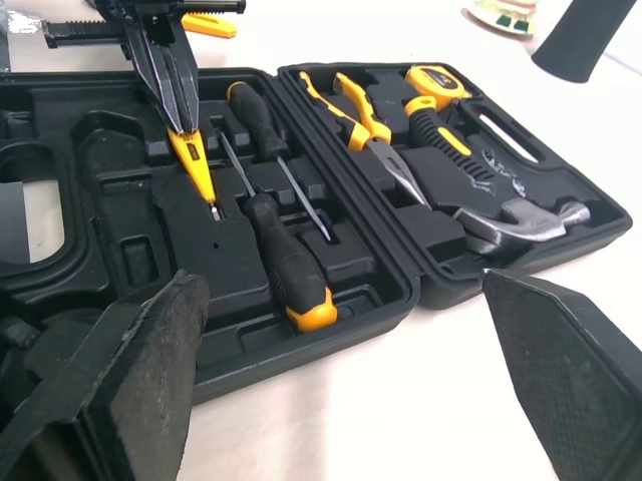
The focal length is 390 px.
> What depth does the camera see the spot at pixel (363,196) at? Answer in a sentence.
Seen from the camera, the spot at pixel (363,196) lies at a depth of 9.2 inches.
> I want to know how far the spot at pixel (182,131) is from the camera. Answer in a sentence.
The distance from the camera to the spot at pixel (182,131) is 9.4 inches.
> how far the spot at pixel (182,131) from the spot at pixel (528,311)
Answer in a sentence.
The distance from the spot at pixel (182,131) to the spot at pixel (528,311) is 8.7 inches.
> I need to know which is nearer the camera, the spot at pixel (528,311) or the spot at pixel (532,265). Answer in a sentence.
Between the spot at pixel (528,311) and the spot at pixel (532,265), the one closer to the camera is the spot at pixel (528,311).
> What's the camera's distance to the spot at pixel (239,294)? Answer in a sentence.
Judging by eye, the spot at pixel (239,294) is 7.2 inches from the camera.
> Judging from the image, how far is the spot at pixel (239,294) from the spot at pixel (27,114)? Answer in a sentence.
The distance of the spot at pixel (239,294) from the spot at pixel (27,114) is about 7.4 inches.
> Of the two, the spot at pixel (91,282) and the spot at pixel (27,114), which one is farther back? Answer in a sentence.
Checking the spot at pixel (91,282) against the spot at pixel (27,114), the farther from the camera turns out to be the spot at pixel (27,114).
